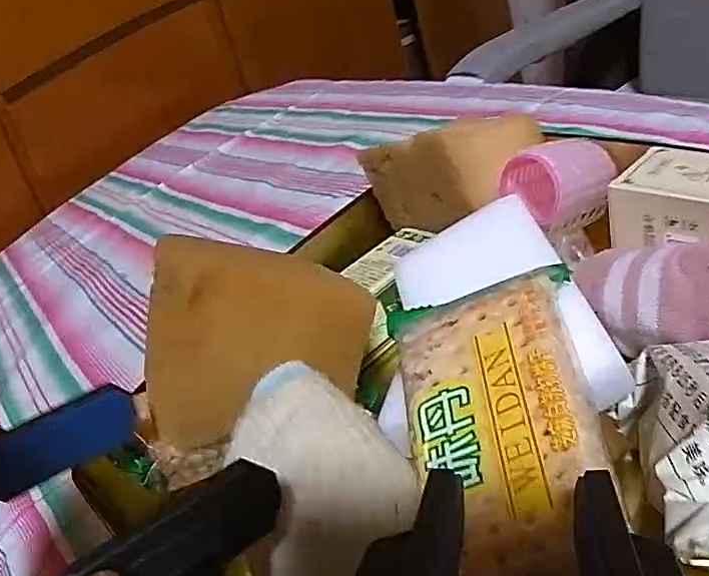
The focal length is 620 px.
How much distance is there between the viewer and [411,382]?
17.5 centimetres

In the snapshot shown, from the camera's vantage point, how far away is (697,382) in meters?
0.134

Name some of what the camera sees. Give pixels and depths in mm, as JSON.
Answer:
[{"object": "cracker packet", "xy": [505, 425], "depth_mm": 147}]

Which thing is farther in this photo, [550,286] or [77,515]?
[77,515]

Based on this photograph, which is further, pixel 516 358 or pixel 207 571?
pixel 516 358

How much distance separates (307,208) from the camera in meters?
0.456

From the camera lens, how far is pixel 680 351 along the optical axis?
155 millimetres

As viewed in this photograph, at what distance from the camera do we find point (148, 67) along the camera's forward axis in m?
0.888

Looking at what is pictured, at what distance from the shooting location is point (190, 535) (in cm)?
11.2

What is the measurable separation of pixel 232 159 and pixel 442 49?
0.837 metres

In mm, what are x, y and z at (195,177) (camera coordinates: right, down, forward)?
(-167, -112, 616)

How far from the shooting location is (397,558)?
0.298 ft

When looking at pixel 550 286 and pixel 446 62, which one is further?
pixel 446 62

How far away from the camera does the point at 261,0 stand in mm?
983

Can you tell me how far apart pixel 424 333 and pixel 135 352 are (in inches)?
9.97

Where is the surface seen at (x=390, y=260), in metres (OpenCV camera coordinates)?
(0.016, -0.012, 0.280)

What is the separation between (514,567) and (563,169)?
17.6 cm

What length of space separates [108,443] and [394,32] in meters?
1.176
